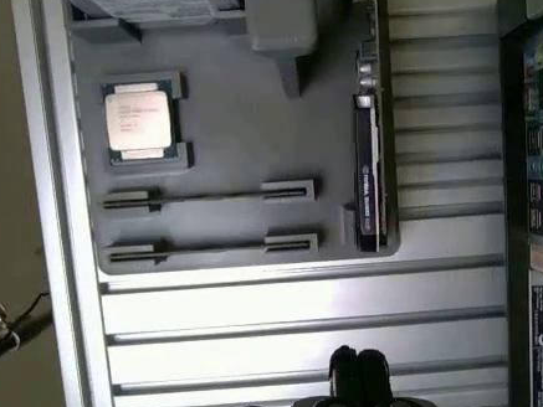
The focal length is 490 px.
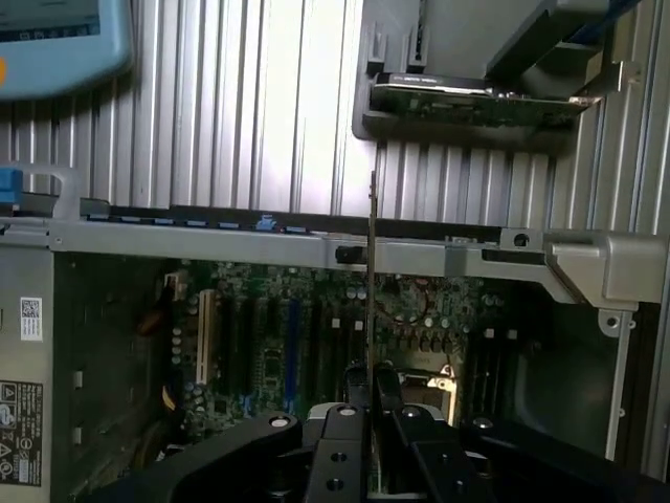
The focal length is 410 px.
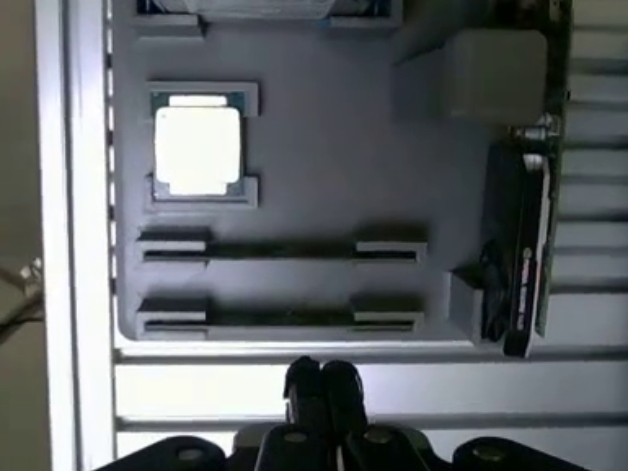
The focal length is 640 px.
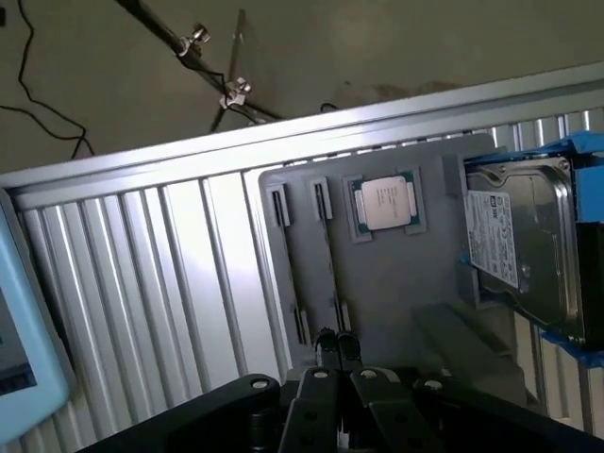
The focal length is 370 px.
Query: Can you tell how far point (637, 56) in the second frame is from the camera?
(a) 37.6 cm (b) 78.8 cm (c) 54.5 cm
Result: (a) 37.6 cm
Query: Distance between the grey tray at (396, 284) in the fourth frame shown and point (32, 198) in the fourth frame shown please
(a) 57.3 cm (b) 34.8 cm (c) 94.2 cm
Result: (b) 34.8 cm
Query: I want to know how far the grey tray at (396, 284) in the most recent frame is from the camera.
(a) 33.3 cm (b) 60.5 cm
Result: (a) 33.3 cm
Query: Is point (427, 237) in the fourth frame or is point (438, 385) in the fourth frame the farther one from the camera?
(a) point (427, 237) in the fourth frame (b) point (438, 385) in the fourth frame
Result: (a) point (427, 237) in the fourth frame
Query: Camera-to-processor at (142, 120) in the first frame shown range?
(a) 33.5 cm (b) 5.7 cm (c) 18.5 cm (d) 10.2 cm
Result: (a) 33.5 cm
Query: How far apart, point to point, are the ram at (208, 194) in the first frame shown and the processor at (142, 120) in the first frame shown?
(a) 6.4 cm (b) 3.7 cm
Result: (a) 6.4 cm
